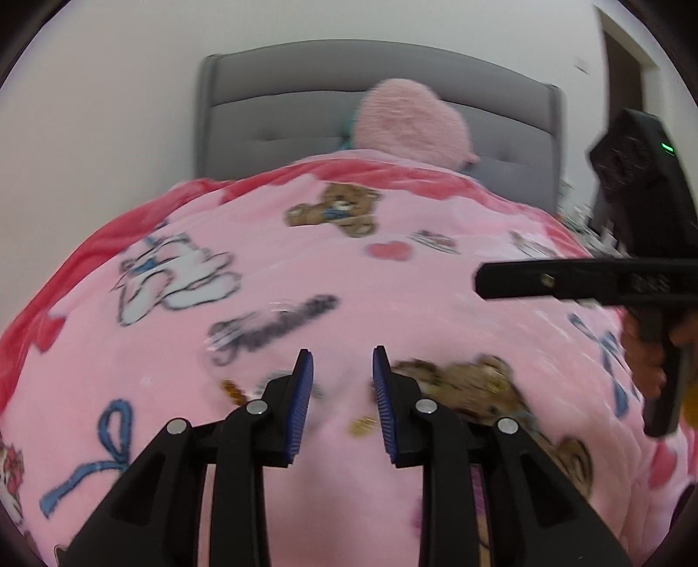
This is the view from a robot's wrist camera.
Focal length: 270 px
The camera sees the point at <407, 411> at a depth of 7.8 centimetres.
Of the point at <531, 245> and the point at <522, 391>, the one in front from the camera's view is the point at <522, 391>.
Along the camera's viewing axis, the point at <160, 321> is 26.3 centimetres out.
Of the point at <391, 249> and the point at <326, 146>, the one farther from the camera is the point at <326, 146>.
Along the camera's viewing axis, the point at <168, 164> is 74.1 centimetres out.
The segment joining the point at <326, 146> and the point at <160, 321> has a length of 80.2 centimetres.
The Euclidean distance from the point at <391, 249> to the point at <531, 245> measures 39.1 centimetres.
